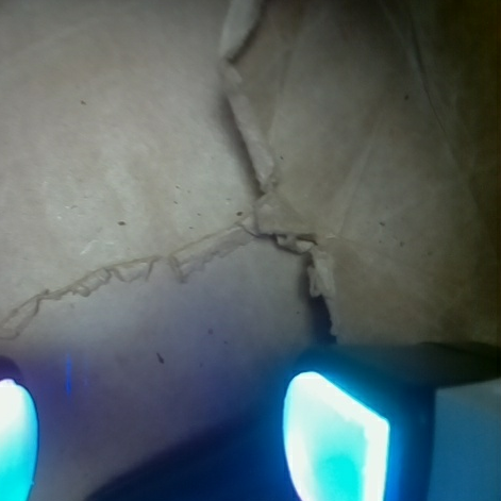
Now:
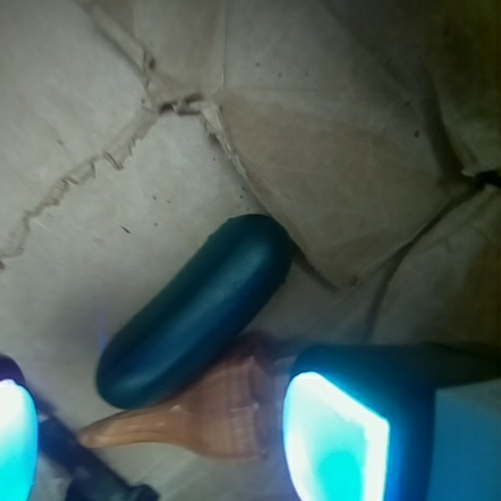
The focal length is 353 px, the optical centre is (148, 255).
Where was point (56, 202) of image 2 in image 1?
[87, 293]
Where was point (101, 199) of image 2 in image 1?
[145, 310]
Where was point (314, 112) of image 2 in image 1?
[426, 301]
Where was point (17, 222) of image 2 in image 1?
[26, 299]
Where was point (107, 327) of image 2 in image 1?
[91, 472]
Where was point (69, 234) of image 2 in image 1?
[87, 338]
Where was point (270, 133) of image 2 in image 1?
[377, 310]
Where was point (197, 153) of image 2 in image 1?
[280, 298]
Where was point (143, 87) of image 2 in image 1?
[246, 198]
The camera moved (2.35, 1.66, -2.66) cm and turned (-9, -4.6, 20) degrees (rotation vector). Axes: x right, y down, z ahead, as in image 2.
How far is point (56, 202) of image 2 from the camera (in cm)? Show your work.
Match in image 1: (87, 293)
Lens distortion: small
With the camera's turn undone = (87, 293) rotated by (9, 4.6, -20) degrees = (123, 252)
Shift in x = 123 - 56 = 67 px
Pixels from centre = 123 - 148 = -25 px
Depth = (focal length × move right - pixels from centre × move ahead) / shift = (353 × 2.35 - (-25) × (-2.66)) / 67 = (829.55 - 66.5) / 67 = 763.05 / 67 = 11.4 cm
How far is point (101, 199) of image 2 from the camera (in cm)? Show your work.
Match in image 1: (145, 310)
Lens distortion: small
With the camera's turn undone = (145, 310) rotated by (9, 4.6, -20) degrees = (182, 248)
Shift in x = 182 - 101 = 81 px
Pixels from centre = 182 - 148 = 34 px
Depth = (focal length × move right - pixels from centre × move ahead) / shift = (353 × 2.35 - 34 × (-2.66)) / 81 = (829.55 - (-90.44)) / 81 = 919.99 / 81 = 11.4 cm
